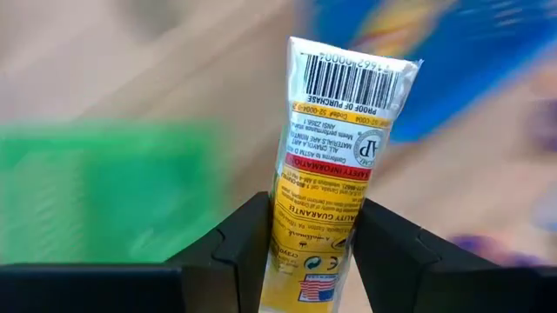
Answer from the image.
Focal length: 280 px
Prompt: How much extra distance from the camera does the yellow packet near column 335, row 165 have compared with the spot at pixel column 36, row 273 in centimetres? Number only.
Response: 4.5

Prompt: How much further from the camera does the spot at pixel column 252, row 44 appear to be than the spot at pixel column 278, row 207 in centimetres? Number only.
Response: 12.1

Prompt: What's the spatial distance between the yellow packet near column 335, row 165 and the spot at pixel column 454, row 251 in centimetres? Number only.
Response: 3.5

Prompt: depth from camera for the spot at pixel column 454, row 251
[centimetres] Number only.
Response: 6.2

Prompt: What's the depth to the spot at pixel column 363, row 70 in centimetres? Number only.
Response: 7.4

